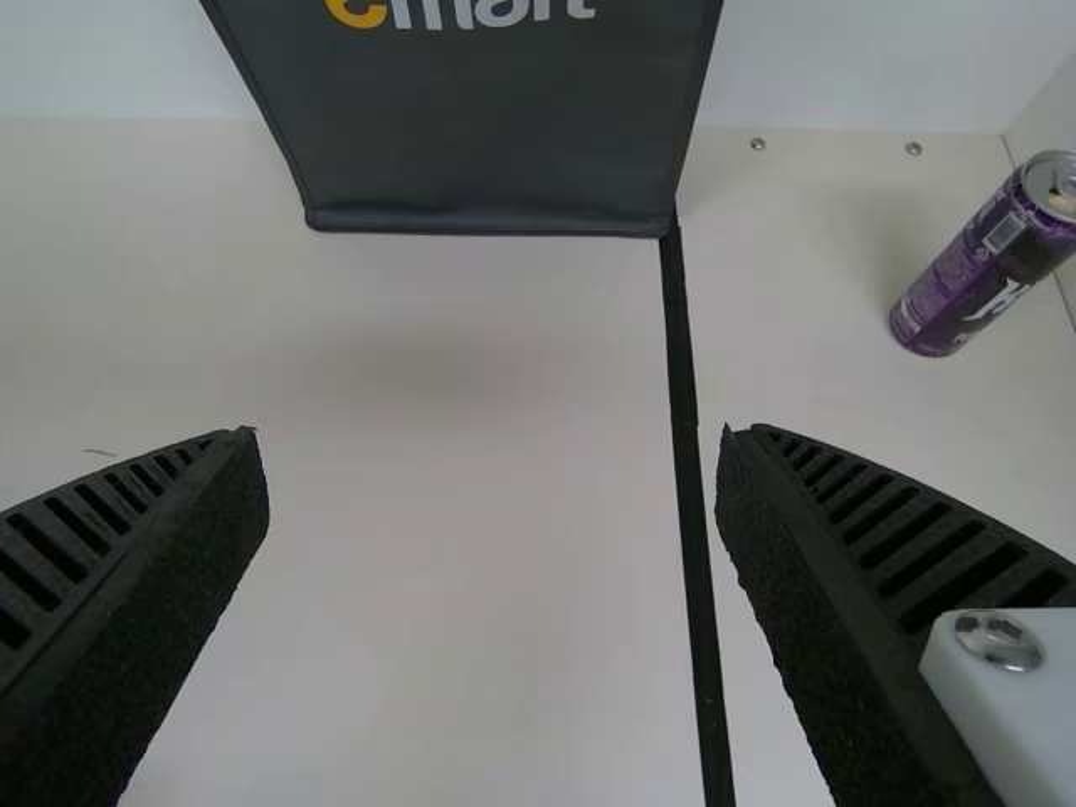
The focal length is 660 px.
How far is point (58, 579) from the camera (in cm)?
7.3
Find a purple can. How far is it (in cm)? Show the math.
Pixel: (1017, 239)
Endpoints: (965, 228), (1030, 286)
Span in pixels = √((1030 - 965)² + (286 - 228)²) = 87 px
Physical span ≈ 5.3 cm
Depth = focal length × physical span / span in pixels = 660 × 5.3 / 87 = 40.2 cm
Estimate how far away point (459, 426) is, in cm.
46.6
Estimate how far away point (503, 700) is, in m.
0.392
